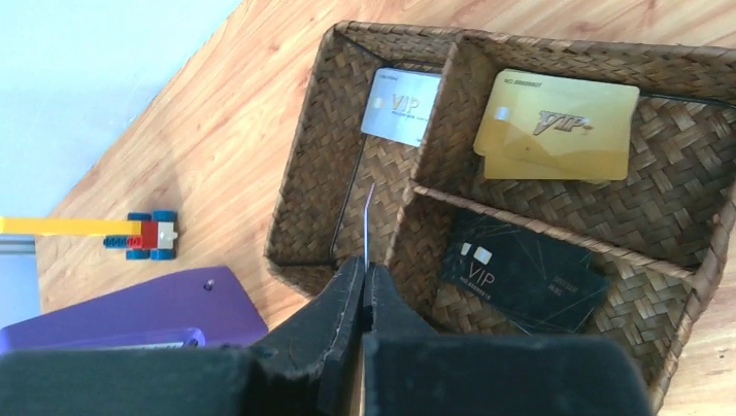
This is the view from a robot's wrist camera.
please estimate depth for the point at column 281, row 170 45.2 cm.
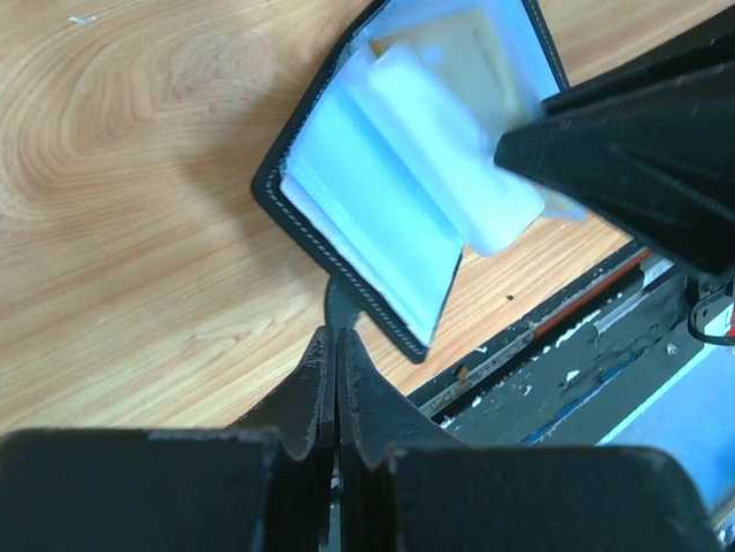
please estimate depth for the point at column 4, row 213 14.1 cm.
